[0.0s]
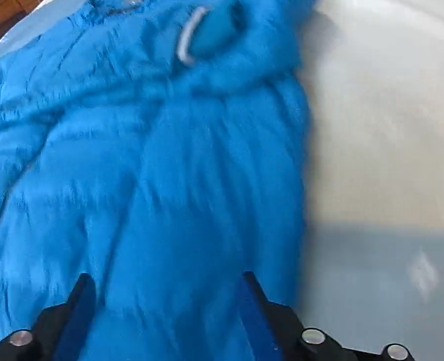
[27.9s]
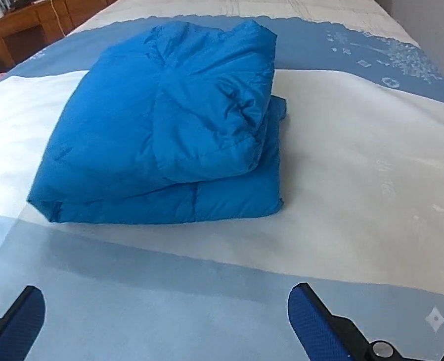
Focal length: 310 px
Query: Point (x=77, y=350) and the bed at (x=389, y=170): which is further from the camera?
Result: the bed at (x=389, y=170)
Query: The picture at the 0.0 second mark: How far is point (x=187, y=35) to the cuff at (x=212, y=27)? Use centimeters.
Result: 2.2 cm
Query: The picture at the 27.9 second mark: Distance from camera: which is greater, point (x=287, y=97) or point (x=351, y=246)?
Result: point (x=287, y=97)
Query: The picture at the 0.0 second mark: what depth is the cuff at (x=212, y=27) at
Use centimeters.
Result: 22.7 cm
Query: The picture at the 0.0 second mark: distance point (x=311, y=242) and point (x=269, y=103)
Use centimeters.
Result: 9.1 cm
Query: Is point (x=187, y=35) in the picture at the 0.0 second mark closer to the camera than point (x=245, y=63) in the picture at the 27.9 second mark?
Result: yes
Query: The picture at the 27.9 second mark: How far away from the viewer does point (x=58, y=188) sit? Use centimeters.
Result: 24.2 cm
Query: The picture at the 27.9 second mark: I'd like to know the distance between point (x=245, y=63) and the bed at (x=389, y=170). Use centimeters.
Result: 19.2 cm
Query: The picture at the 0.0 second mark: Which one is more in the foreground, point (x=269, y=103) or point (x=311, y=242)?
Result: point (x=311, y=242)
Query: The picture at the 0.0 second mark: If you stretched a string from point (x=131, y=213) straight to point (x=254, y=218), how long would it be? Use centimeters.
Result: 7.2 cm
